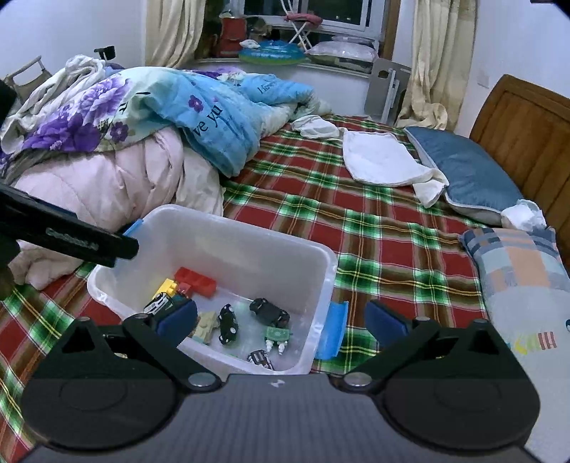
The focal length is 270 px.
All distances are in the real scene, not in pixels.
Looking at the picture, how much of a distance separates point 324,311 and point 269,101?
1.000 metres

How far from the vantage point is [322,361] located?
0.353 meters

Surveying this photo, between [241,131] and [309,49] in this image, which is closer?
[241,131]

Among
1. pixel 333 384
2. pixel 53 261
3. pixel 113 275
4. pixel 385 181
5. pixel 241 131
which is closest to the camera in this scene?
pixel 333 384

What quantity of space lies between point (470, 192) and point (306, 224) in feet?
1.776

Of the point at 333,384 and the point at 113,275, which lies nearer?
the point at 333,384

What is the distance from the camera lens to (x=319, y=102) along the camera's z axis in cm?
113.1

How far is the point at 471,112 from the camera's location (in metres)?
1.289

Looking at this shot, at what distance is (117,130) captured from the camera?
0.397 m

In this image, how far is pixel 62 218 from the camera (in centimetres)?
11.5

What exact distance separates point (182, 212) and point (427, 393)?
0.375 metres

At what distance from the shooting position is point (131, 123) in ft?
1.341

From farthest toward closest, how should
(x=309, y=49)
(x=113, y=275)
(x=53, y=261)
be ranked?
1. (x=309, y=49)
2. (x=53, y=261)
3. (x=113, y=275)

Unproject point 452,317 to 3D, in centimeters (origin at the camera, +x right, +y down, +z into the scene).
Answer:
(32.7, 15.0, 41.4)

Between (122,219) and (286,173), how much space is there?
0.459 m

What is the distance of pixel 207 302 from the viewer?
0.416 m

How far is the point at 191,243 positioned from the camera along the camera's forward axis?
39.5 cm

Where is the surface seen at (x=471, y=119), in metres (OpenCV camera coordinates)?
(1.259, -0.785, 1.301)

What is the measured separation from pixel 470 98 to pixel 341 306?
1.869m

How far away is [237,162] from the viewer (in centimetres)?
60.0

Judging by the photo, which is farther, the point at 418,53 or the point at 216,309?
the point at 418,53

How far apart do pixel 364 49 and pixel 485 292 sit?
6.526ft

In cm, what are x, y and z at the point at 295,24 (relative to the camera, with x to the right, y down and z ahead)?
(12.6, -184.5, 174.5)
